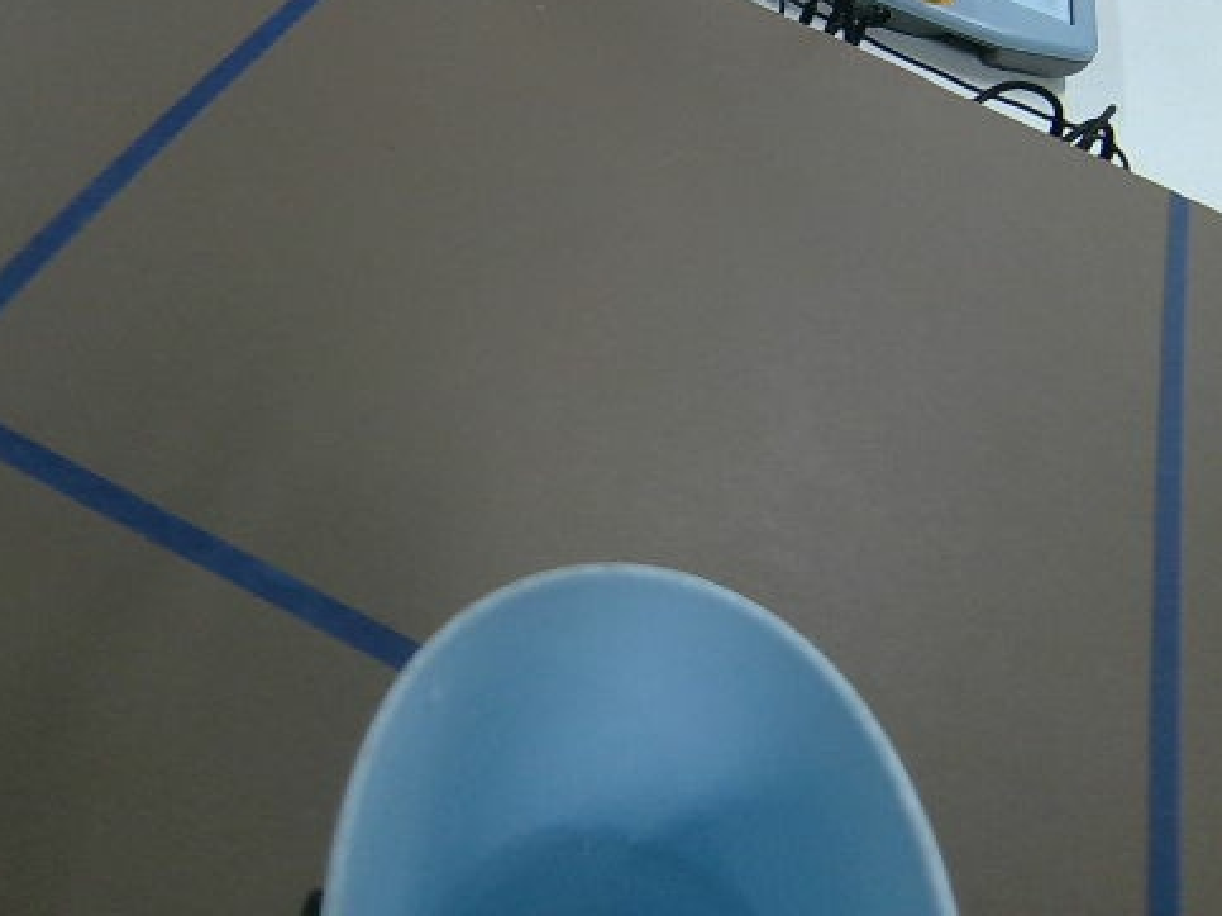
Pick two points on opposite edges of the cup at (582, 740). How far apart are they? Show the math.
Actual size ≈ 7.4 cm
Edge pixels: (365, 740), (889, 740)
Size in pixels = 889 − 365 = 524 px
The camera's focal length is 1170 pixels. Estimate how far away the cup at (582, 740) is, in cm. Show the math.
Distance = focal length × actual size / size in pixels = 1170 × 7.4 / 524 = 16.5 cm
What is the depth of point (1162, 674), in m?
0.383
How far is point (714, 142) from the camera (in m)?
0.509
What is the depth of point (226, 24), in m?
0.485
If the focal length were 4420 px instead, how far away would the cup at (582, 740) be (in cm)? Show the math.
Distance = focal length × actual size / size in pixels = 4420 × 7.4 / 524 = 62.4 cm
